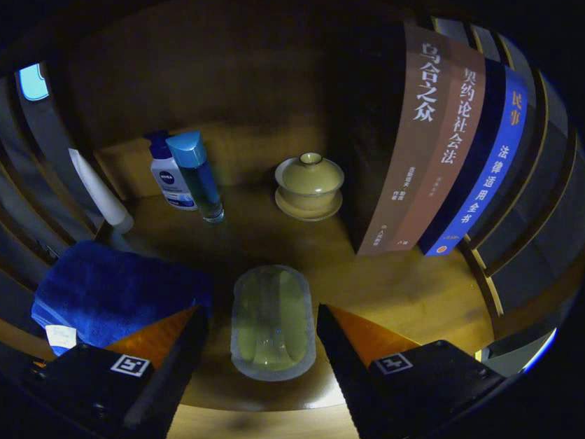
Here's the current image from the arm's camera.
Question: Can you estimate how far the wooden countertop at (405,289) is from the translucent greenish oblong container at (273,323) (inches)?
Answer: 5.7 inches

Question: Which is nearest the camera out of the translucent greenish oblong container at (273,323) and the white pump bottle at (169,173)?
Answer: the translucent greenish oblong container

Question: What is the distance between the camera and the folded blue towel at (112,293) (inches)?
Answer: 5.8 inches

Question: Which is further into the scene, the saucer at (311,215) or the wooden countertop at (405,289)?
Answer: the saucer

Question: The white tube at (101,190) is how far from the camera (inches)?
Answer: 8.5 inches

